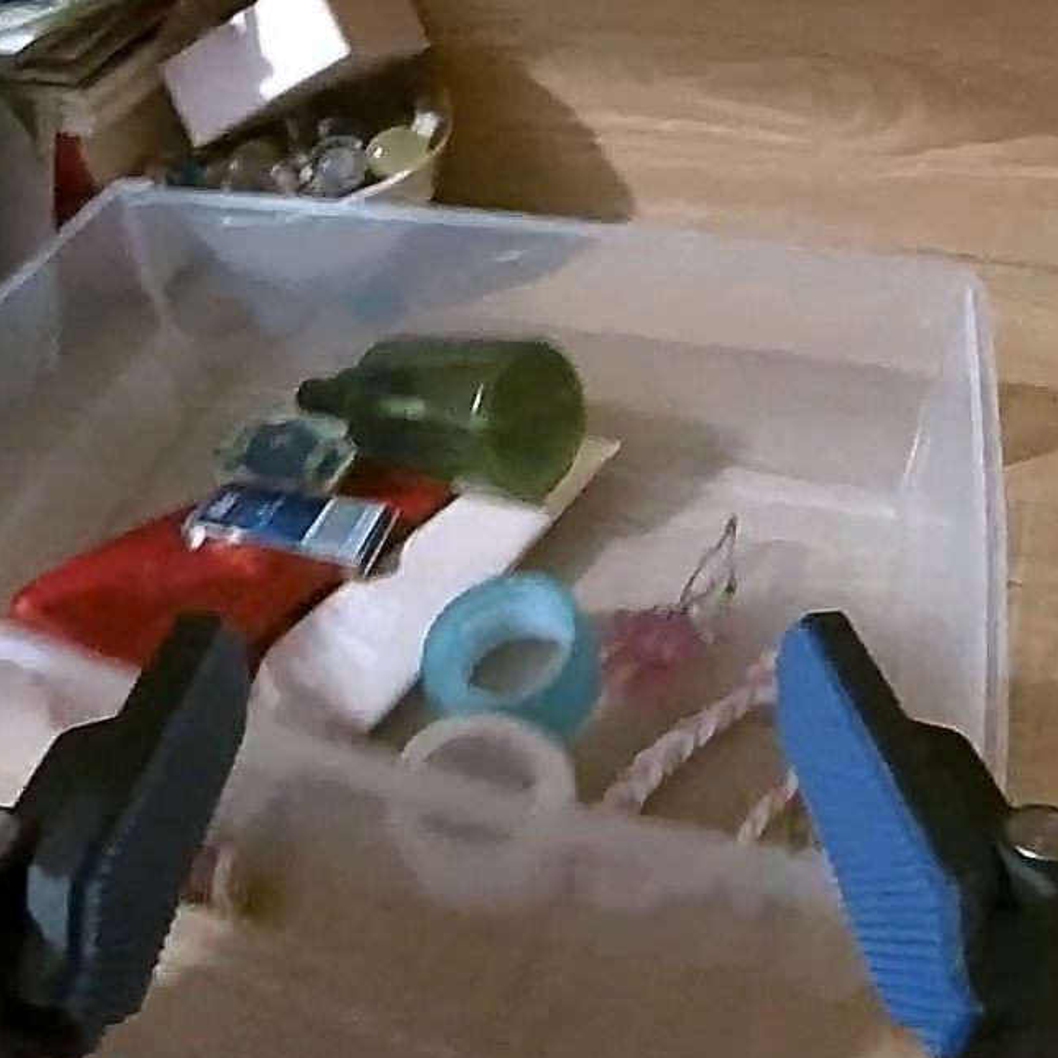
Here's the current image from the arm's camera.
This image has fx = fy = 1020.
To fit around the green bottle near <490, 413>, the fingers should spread 37 mm.
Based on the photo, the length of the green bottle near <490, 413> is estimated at 70 mm.
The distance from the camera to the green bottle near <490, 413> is 247 mm.
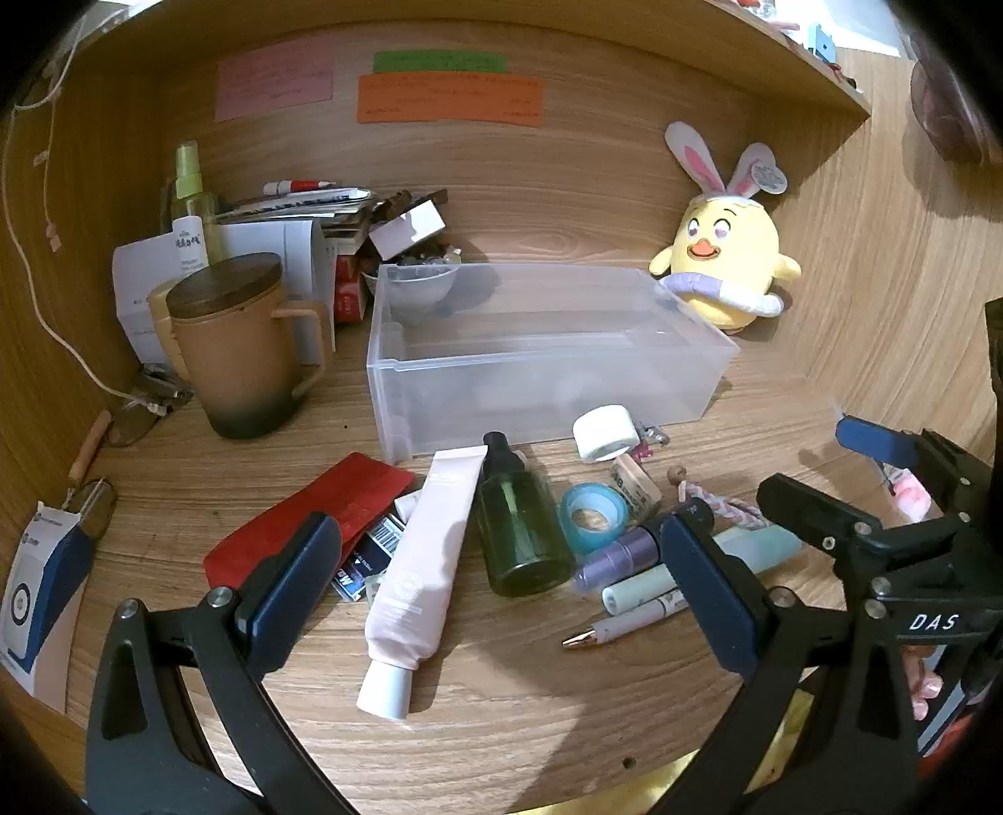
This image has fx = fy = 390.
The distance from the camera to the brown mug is 183 mm.
